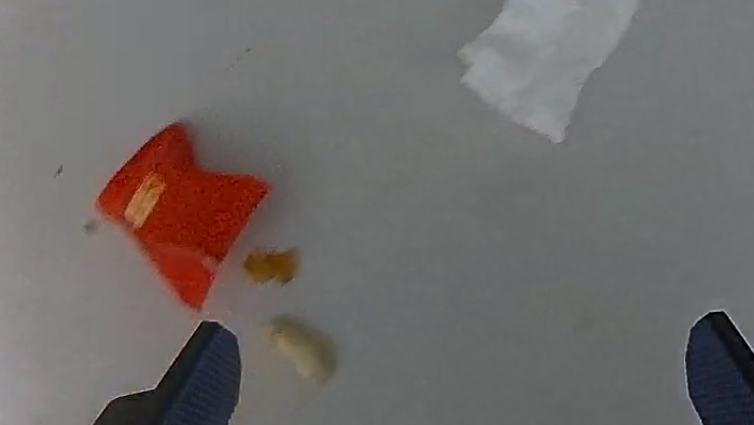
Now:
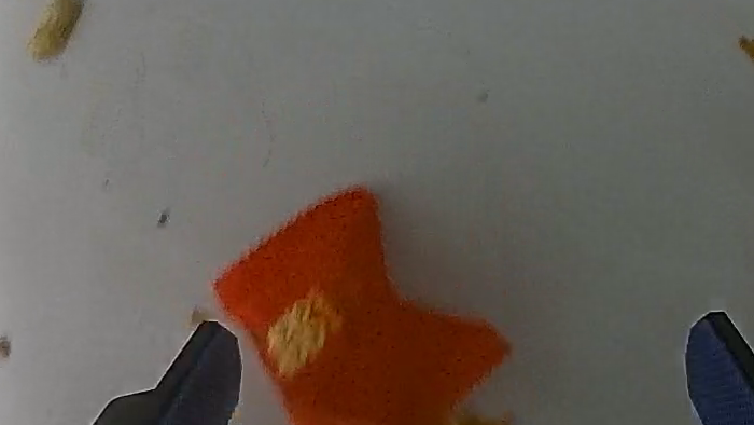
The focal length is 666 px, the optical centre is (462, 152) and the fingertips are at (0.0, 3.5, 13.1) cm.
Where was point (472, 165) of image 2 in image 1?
[246, 93]
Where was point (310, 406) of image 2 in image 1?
[152, 240]
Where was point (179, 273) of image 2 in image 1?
[74, 202]
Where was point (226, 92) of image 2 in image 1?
[87, 84]
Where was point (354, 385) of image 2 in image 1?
[178, 223]
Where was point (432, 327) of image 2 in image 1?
[225, 182]
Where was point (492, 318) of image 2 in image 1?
[267, 176]
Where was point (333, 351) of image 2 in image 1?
[162, 203]
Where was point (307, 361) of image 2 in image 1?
[148, 215]
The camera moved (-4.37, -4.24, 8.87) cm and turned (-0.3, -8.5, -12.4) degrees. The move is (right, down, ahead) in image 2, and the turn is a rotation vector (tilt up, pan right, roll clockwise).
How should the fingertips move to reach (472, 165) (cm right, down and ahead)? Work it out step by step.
In image 1: (246, 93)
Lens distortion: small
With the camera's turn undone = (246, 93) rotated by (0.3, 8.5, 12.4) degrees = (367, 58)
Parallax in y = 58 - 165 = -107 px
Pixels from centre = 58 - 152 = -94 px
Depth = (focal length * move down - pixels from centre * move ahead) / parallax = (666 * (-4.24) - (-94) * 8.87) / (-107) = (-2823.84 - (-833.78)) / (-107) = -1990.06 / (-107) = 18.6 cm
Right of the camera = (x - centre x) * depth / focal length = (472 - 462) * 18.6 / 666 = 0.3 cm
Down from the camera = (y - centre y) * depth / focal length = (165 - 152) * 18.6 / 666 = 0.4 cm
From the fingertips = (right, down, depth) - fingertips = (0.3, 0.4, 18.6) - (0.0, 3.5, 13.1) = (0.3, -3.1, 5.5) cm
Is that point where the fingertips would close? no
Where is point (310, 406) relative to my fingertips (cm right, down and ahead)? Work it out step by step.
In image 1: (152, 240)
Lens distortion: significant, but it mostly cancels in the depth
With the camera's turn undone = (152, 240) rotated by (0.3, 8.5, 12.4) degrees = (254, 177)
Parallax in y = 177 - 406 = -229 px
Pixels from centre = 177 - 152 = 25 px
Depth = (focal length * move down - pixels from centre * move ahead) / parallax = (666 * (-4.24) - 25 * 8.87) / (-229) = (-2823.84 - 221.75) / (-229) = -3045.59 / (-229) = 13.3 cm
Right of the camera: about -3.2 cm
Down from the camera: about 5.4 cm
From the fingertips = (right, down, depth) - fingertips = (-3.2, 5.4, 13.3) - (0.0, 3.5, 13.1) = (-3.2, 1.9, 0.2) cm
Is that point where the fingertips would close? no
